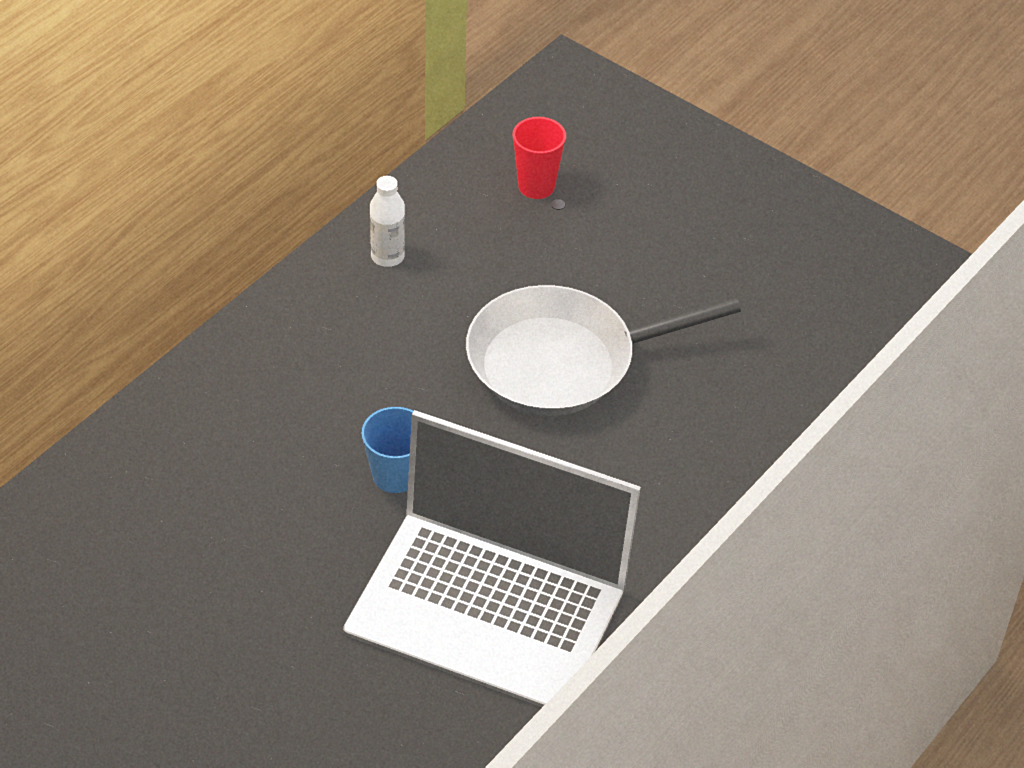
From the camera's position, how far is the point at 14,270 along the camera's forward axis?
3518 millimetres

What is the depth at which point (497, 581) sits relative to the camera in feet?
10.249

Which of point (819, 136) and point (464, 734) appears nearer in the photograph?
point (464, 734)

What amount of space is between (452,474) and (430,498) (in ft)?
0.218

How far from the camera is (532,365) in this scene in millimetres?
3394

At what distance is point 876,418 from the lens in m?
2.740

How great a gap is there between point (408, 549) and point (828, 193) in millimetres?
966

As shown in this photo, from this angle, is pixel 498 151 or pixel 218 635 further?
pixel 498 151

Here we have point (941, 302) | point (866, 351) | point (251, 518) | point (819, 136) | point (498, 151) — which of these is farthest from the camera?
point (819, 136)

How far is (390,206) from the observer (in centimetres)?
343.9

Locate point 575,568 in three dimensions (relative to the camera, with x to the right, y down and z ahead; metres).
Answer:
(0.085, 0.247, 3.128)

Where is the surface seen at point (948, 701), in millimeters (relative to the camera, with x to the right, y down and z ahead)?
(746, 543, 3989)

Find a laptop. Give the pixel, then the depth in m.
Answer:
[499,563], 3.143 m

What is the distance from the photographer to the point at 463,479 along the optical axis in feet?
10.179

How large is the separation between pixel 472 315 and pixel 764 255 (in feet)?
1.528

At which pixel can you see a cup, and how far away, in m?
(389, 447), 3.258 m

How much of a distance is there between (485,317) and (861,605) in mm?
700

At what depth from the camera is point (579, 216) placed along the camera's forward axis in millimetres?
3608

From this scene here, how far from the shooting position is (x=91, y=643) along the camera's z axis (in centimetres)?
305.1
